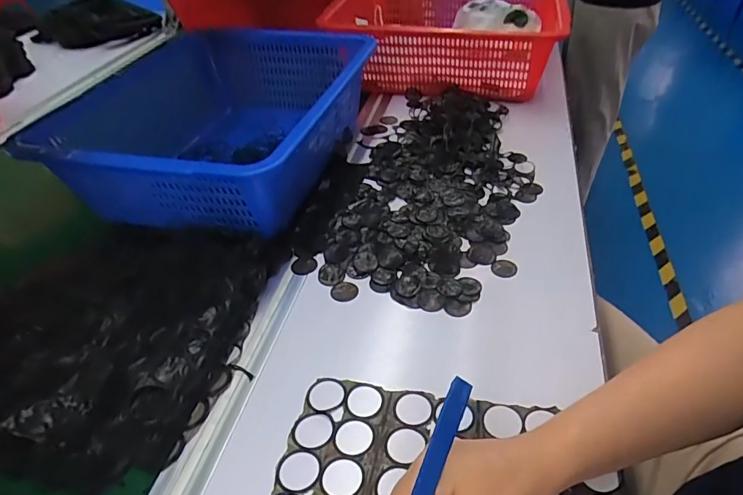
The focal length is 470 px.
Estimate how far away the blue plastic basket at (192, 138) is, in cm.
60.8
